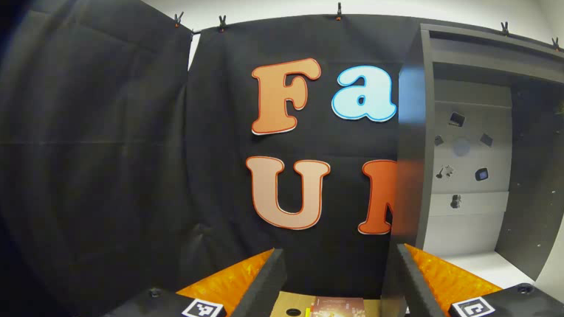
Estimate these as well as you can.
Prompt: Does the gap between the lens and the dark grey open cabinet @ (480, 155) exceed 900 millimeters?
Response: No.

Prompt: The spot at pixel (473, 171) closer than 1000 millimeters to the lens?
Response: Yes.

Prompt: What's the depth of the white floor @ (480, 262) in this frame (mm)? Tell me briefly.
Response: About 435 millimeters from the camera.

